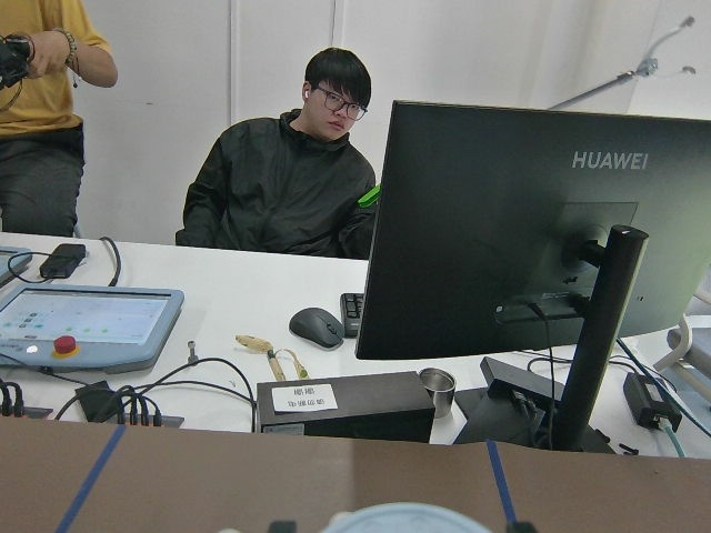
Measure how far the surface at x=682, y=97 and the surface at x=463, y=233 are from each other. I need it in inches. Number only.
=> 58
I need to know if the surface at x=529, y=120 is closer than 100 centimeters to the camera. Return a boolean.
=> True
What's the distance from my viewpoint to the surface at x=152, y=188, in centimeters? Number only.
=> 239
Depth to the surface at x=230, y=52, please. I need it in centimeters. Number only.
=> 214
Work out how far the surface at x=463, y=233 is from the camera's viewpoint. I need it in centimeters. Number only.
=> 58
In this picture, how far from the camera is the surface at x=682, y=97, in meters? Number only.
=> 1.62
